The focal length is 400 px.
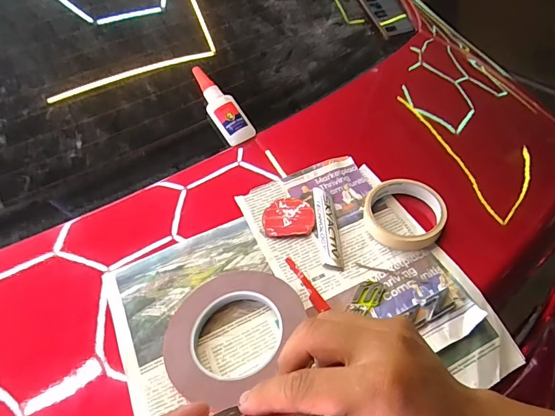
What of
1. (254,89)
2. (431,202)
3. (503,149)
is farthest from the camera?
(503,149)

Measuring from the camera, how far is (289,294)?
1.224 ft

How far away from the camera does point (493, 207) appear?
119.8 cm

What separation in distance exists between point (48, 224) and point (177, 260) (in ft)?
0.548

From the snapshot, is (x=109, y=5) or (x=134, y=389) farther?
(x=109, y=5)

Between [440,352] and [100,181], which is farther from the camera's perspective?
[100,181]

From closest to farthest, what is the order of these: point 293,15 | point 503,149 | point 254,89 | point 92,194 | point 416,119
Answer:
point 92,194 < point 254,89 < point 293,15 < point 503,149 < point 416,119

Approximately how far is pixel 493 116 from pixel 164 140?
3.082 ft

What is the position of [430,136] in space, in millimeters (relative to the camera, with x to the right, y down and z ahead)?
(594, -279, 1487)

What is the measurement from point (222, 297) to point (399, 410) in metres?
0.226

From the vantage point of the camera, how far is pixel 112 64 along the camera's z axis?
55.6cm

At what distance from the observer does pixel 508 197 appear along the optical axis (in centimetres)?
112.9

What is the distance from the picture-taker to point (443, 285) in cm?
37.2

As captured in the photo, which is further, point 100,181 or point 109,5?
point 109,5

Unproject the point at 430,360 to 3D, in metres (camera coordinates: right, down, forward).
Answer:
(0.093, 0.093, 0.230)

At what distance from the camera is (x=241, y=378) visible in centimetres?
33.6

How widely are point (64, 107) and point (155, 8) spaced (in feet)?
0.630

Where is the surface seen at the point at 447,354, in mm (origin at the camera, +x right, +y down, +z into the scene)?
(151, 130, 334)

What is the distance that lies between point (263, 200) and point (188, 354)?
18.7 centimetres

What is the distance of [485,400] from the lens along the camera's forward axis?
0.235 metres

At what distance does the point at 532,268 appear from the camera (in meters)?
0.621

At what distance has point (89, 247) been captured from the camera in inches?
18.59

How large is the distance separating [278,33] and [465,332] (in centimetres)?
50.8
